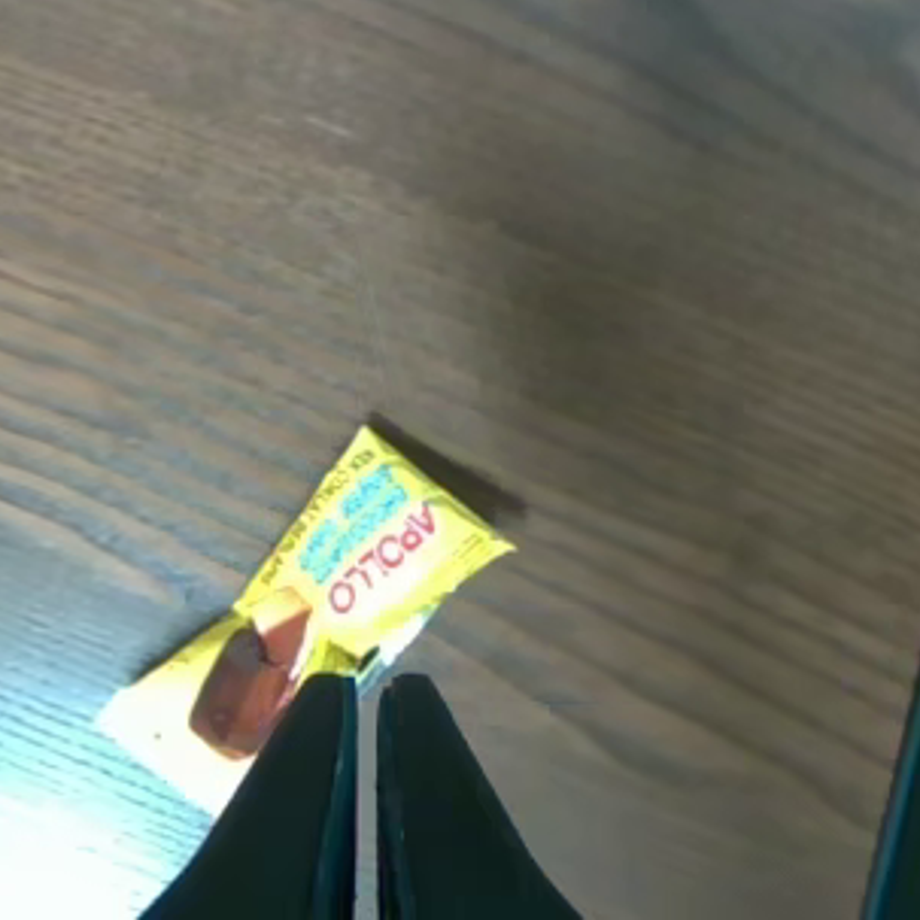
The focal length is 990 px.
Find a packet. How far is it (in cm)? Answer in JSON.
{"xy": [387, 541], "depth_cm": 28.4}
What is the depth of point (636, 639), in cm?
29.4
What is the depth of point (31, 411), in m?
0.295
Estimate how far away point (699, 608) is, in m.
0.296
